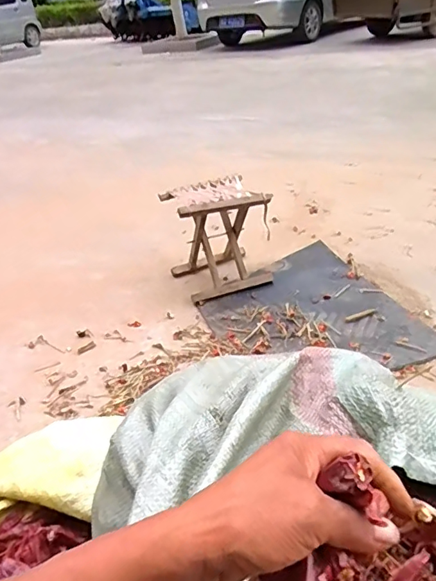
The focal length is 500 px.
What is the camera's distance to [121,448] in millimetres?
561

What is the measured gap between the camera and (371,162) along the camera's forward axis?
2.456 meters

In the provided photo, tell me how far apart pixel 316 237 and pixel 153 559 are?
1.707m

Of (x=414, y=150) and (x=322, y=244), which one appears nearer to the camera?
(x=322, y=244)

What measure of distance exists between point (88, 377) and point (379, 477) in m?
1.128

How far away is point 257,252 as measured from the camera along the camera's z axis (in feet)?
5.938

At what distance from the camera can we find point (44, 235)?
2183 mm

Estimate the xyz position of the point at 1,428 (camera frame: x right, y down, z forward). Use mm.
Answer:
(-524, 334, 1204)

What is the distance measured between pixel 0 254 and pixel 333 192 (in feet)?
4.781

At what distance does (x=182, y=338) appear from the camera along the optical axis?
144.5 cm

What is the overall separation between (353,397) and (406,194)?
180.9 centimetres

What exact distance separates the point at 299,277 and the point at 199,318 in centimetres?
38.2

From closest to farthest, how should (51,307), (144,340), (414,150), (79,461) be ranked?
(79,461) → (144,340) → (51,307) → (414,150)

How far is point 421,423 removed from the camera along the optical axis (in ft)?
1.524

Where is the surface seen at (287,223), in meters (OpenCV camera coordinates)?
(0.281, -0.274, 2.021)

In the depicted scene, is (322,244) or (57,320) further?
(322,244)

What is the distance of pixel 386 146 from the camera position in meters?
2.600

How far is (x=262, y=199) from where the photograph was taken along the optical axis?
1517 millimetres

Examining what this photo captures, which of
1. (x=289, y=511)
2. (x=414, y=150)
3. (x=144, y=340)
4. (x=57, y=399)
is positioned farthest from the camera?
(x=414, y=150)

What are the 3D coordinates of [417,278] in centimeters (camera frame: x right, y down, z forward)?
(64.0, -3.7, 160.1)

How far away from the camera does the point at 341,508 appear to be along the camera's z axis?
0.279m

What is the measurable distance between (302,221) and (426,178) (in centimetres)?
67.9

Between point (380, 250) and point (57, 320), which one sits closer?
point (57, 320)
